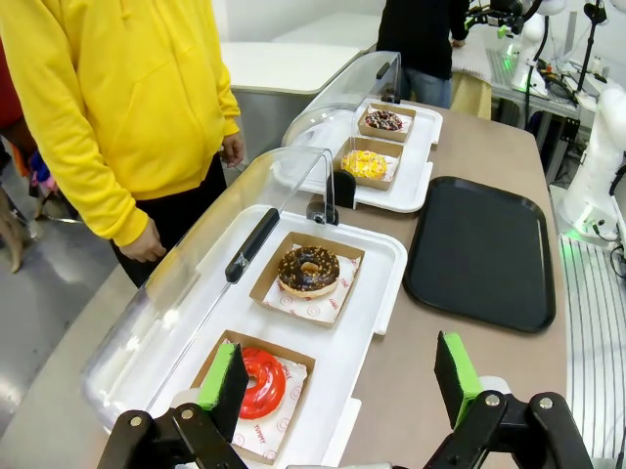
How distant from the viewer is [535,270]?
0.547 meters

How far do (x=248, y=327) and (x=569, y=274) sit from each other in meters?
0.721

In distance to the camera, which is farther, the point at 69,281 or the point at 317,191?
the point at 69,281

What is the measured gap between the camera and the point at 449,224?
2.066ft

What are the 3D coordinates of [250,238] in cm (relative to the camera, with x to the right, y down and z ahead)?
(-5.8, -0.1, 32.9)

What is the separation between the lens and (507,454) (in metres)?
0.337

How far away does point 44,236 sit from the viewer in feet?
6.401

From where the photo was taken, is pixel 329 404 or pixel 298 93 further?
pixel 298 93

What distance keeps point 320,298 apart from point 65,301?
175.1 centimetres

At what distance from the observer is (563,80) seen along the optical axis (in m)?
1.278

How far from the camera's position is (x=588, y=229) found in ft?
2.444

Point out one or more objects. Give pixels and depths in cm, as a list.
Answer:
- red-glazed donut (262, 382): 39.5 cm

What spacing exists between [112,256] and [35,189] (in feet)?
2.570

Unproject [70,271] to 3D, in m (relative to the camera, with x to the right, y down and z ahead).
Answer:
(-1.413, 0.183, 1.733)

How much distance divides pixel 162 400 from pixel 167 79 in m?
0.528

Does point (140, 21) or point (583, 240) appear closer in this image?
point (140, 21)

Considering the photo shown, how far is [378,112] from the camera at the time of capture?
0.863 metres

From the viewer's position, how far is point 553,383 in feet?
1.299
